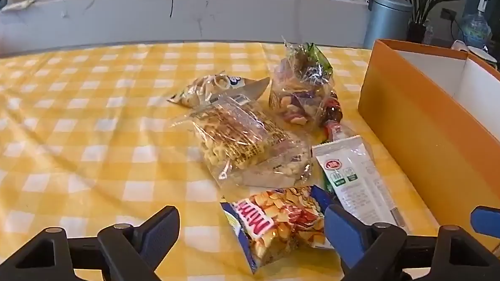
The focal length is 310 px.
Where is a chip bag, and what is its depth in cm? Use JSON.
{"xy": [271, 222], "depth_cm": 22.0}
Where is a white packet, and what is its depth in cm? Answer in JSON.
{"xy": [351, 171], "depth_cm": 27.2}
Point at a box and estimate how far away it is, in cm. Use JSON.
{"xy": [470, 139], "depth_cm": 23.8}
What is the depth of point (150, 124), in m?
0.376
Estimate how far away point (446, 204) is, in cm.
27.1
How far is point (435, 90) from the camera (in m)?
0.280
